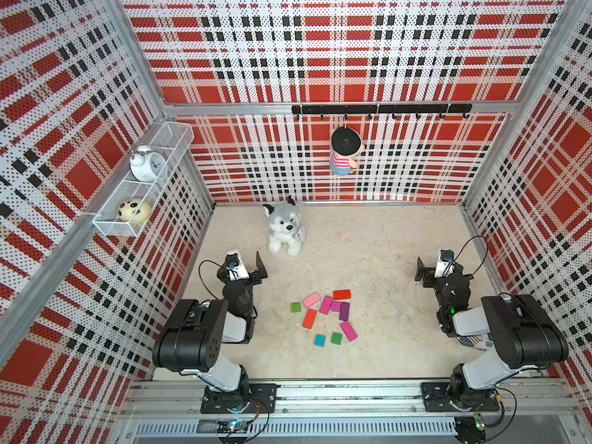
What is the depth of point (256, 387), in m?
0.77
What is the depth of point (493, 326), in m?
0.51
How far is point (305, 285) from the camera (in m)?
0.96
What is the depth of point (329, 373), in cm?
79.6
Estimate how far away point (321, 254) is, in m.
1.08
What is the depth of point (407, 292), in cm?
96.0
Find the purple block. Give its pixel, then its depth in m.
(344, 313), 0.913 m
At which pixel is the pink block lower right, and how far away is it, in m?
(347, 328), 0.877 m
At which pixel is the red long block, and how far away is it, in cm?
(310, 315), 89.9 cm
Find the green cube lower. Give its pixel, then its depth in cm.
(336, 338), 85.7 cm
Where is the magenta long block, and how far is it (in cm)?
(326, 303), 93.7 cm
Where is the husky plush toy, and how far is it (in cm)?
(287, 231), 94.6 cm
